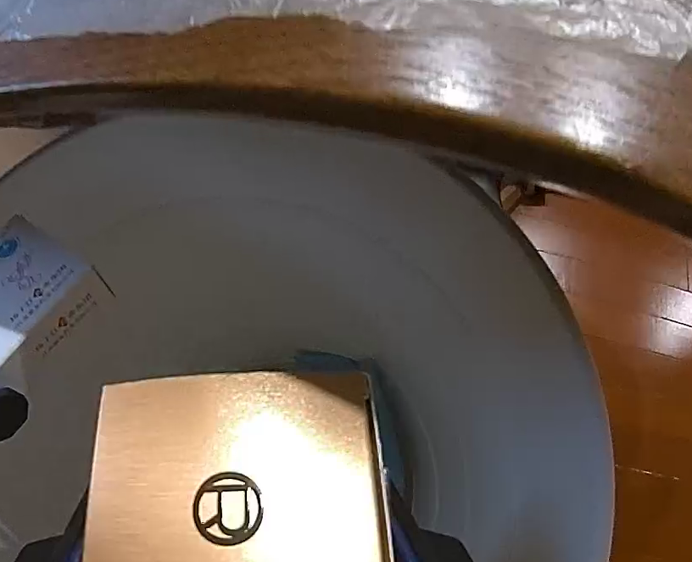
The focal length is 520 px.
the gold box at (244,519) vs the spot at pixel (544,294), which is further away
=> The spot at pixel (544,294).
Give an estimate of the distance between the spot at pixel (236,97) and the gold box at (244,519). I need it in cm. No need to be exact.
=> About 7 centimetres.
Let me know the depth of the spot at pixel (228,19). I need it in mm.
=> About 87 millimetres.
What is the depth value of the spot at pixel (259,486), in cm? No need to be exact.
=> About 9 centimetres.
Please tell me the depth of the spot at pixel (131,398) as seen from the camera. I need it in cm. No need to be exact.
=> About 10 centimetres.
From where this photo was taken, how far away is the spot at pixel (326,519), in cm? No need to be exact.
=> About 8 centimetres.
